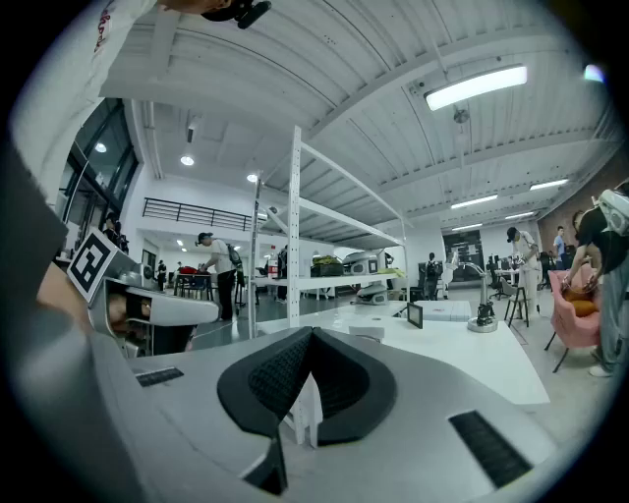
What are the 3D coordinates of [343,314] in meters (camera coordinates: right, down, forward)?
(0.282, 0.623, 1.362)

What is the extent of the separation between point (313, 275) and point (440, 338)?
3.467 ft

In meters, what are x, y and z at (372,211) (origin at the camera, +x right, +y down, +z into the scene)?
(0.770, -0.517, 1.844)

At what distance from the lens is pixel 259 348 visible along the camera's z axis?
71 millimetres

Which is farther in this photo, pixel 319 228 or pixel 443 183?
pixel 443 183

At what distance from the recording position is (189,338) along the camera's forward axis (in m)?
0.131

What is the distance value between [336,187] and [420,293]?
2.354m

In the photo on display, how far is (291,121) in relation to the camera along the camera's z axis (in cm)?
152.2

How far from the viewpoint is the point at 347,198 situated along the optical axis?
1521 millimetres

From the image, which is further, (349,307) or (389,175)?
(389,175)

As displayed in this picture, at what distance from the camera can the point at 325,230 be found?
51.49 inches

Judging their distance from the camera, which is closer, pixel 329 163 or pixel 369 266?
pixel 329 163

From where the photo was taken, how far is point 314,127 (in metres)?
1.552

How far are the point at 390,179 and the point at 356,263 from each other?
2243 millimetres

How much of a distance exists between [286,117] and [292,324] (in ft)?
7.176

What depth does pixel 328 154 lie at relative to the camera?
2.108 m

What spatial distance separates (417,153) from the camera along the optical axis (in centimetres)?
188.2
